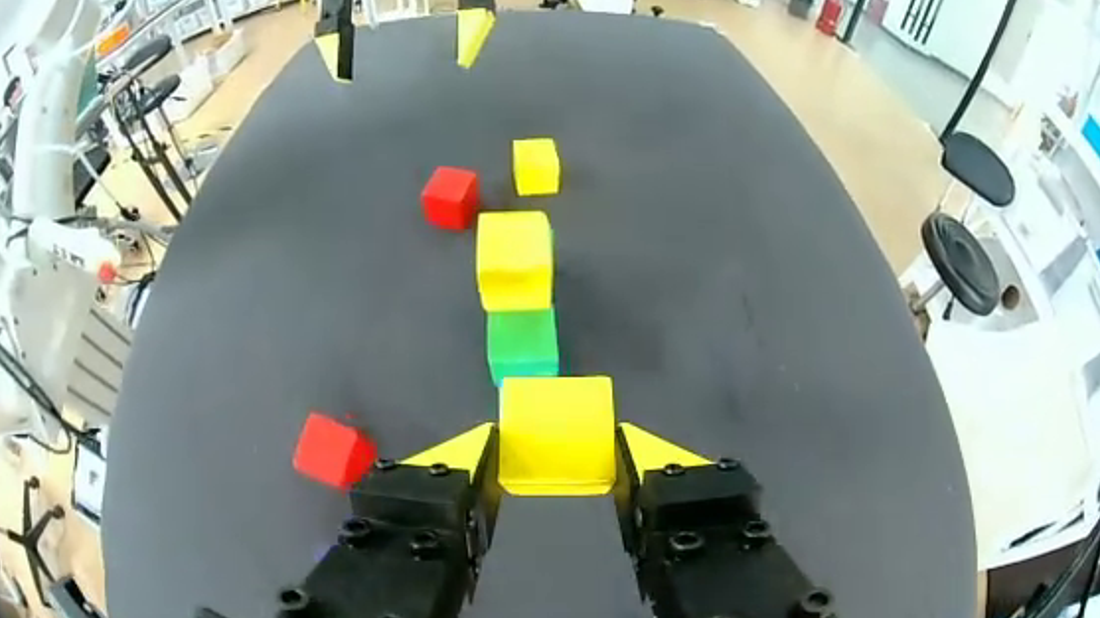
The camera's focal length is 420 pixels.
(1) Does the yellow cube at (555, 425) exceed the width that fits between gripper fingers opened to 5 cm? Answer yes or no.
Solution: no
(2) To get to the green cube at (522, 336), does the red cube at (451, 194) need to travel up or down in the frame?
Solution: down
(3) Would getting the green cube at (522, 336) to the yellow cube at (555, 425) involve moving it closer to the camera or farther from the camera?
Solution: closer
(4) If the red cube at (451, 194) stays put, does the green cube at (522, 336) need a nudge closer to the camera or farther from the camera to meet it?
Solution: farther
(5) To put the yellow cube at (555, 425) at the red cube at (451, 194), which way in the frame must it move? Answer with up or down.
Solution: up
